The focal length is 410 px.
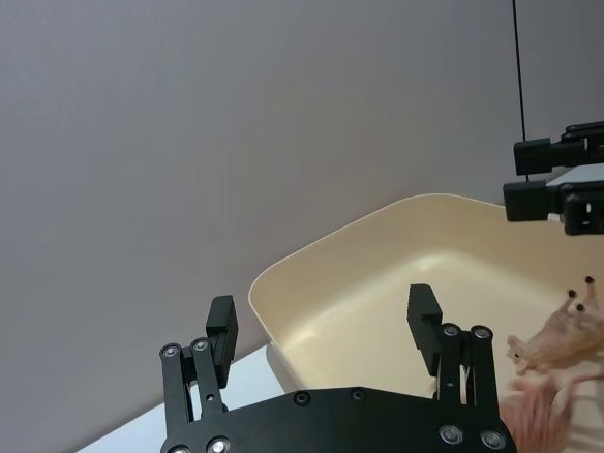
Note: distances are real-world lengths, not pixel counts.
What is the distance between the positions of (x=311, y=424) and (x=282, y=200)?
0.954ft

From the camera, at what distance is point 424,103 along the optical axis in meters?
0.438

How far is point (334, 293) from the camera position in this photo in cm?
43.3

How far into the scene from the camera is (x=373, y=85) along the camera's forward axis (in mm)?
404

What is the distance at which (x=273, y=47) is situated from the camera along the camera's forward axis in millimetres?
349

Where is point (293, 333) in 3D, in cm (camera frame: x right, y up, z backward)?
(-0.9, -10.7, -40.9)

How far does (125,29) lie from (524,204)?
0.290 metres

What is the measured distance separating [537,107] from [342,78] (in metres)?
0.296

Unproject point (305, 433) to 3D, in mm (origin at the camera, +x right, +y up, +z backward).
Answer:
(1, -57, -112)

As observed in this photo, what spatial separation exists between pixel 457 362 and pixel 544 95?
503mm

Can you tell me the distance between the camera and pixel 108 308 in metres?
0.343

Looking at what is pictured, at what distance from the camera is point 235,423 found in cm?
11.6

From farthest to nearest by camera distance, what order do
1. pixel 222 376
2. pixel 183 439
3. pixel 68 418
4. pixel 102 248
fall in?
pixel 68 418, pixel 102 248, pixel 222 376, pixel 183 439

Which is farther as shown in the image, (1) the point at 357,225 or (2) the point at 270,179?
(1) the point at 357,225

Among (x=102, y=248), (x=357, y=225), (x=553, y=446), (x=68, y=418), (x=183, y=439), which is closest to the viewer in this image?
(x=183, y=439)

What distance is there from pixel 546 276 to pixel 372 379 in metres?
0.181

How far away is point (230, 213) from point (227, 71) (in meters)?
0.122

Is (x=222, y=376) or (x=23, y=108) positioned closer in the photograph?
(x=222, y=376)

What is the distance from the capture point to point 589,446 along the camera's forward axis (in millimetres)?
257

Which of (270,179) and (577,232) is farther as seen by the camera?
(270,179)

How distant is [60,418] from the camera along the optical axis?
1.142 ft

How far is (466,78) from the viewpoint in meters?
0.455

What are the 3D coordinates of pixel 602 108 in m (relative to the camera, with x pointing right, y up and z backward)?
(0.435, 0.171, -0.581)
